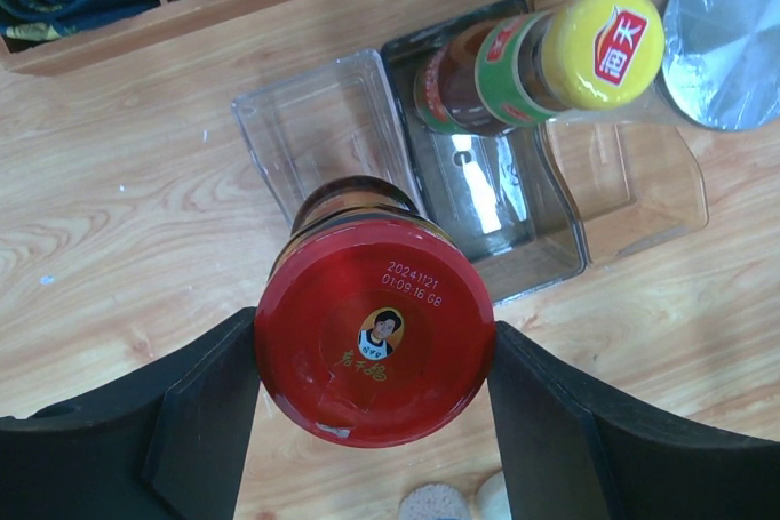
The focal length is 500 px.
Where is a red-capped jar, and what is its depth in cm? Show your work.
Pixel: (376, 330)
Opposite edges: (280, 408), (448, 240)
Span in the image = √((448 - 280)² + (408 - 240)²) = 238 px
True span ≈ 6.4 cm
Distance from the camera = focal length × true span / span in the image = 500 × 6.4 / 238 = 13.4 cm
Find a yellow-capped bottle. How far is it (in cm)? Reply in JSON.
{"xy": [531, 65], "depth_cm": 15.9}
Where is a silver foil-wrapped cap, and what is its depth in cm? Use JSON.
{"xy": [750, 28], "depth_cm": 17.5}
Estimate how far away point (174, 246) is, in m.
0.332
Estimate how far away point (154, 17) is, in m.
0.250
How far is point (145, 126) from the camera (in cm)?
30.9
